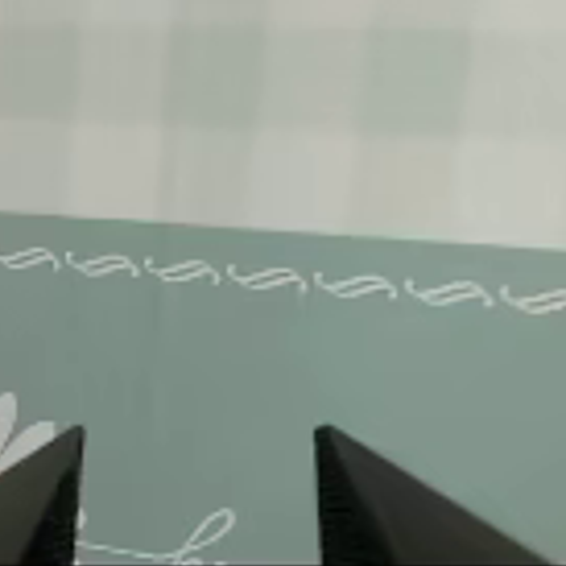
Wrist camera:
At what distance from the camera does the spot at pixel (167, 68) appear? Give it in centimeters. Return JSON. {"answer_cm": 39.1}
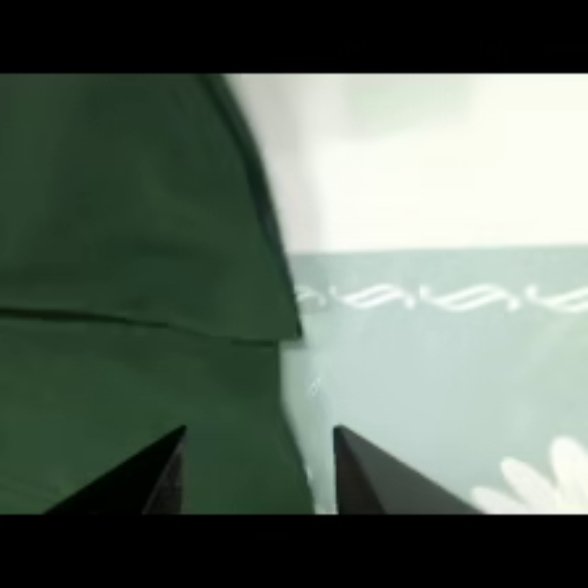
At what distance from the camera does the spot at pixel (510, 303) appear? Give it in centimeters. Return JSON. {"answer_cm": 22.0}
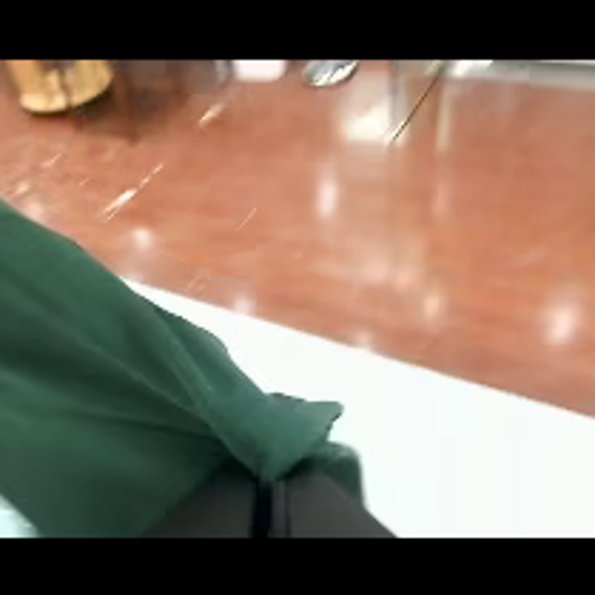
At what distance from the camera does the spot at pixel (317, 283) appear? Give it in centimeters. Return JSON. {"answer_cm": 95.9}
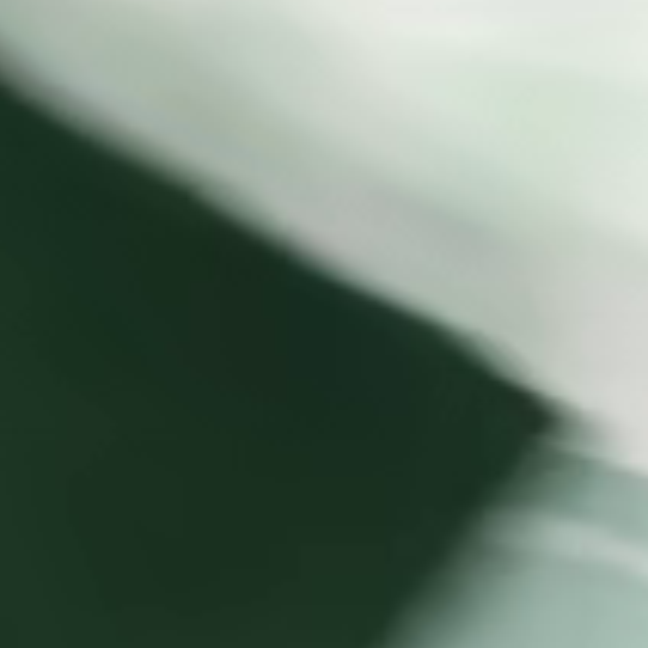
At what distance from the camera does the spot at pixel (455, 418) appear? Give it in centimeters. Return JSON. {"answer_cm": 32.6}
